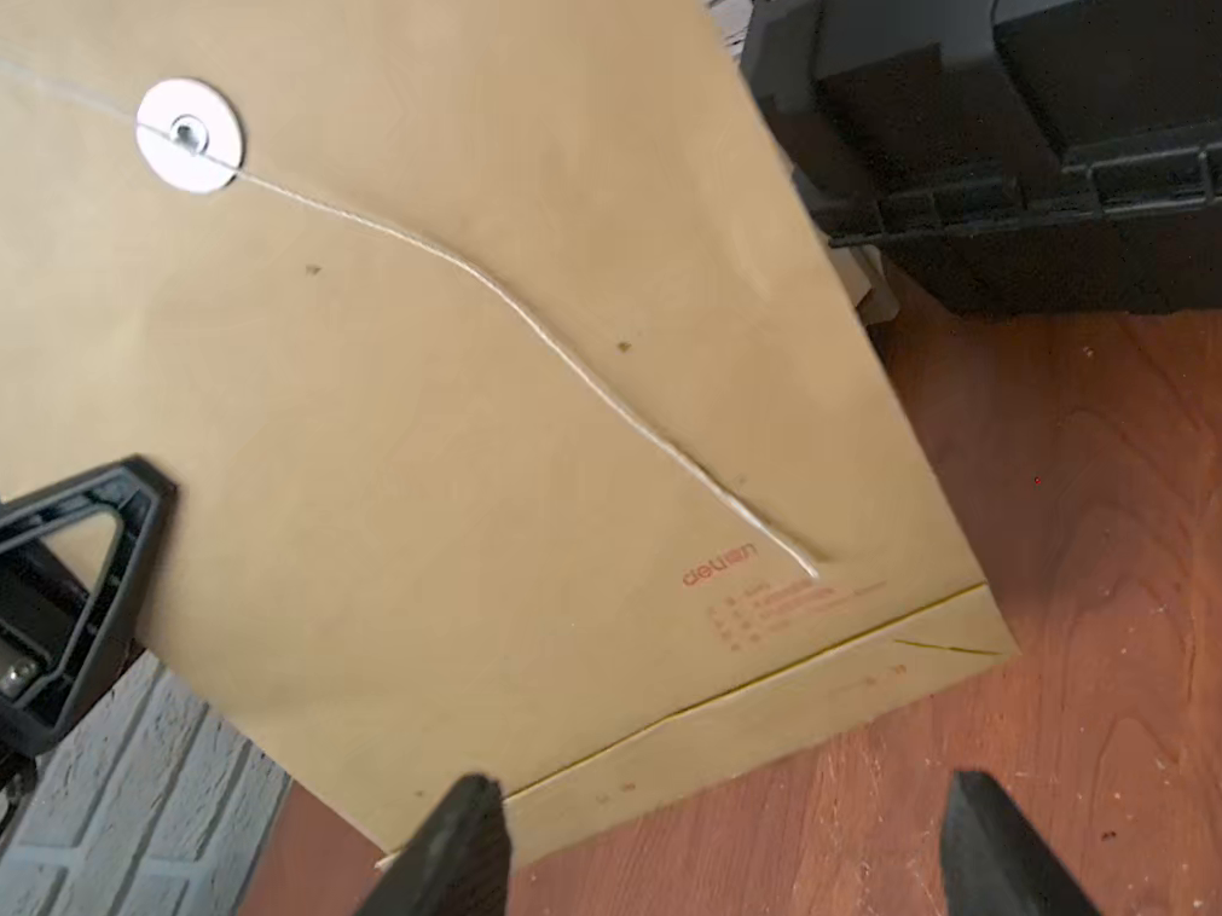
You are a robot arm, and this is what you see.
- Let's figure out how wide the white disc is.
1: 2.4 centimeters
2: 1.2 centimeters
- 1
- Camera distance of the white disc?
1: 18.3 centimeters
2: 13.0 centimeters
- 1
